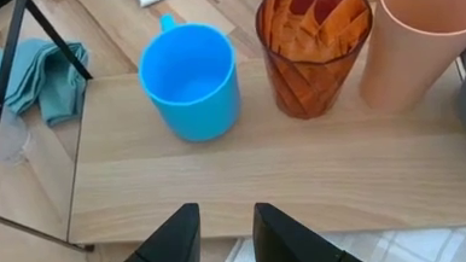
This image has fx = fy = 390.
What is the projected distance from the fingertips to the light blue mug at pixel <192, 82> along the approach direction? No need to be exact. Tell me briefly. About 13 inches.
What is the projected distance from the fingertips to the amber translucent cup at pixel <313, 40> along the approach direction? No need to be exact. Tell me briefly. About 11 inches.
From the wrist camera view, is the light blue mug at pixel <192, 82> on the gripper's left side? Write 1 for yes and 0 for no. 1
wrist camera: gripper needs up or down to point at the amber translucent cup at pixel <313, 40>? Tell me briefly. Direction: up.
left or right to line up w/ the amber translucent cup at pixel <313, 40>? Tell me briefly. Should be right.
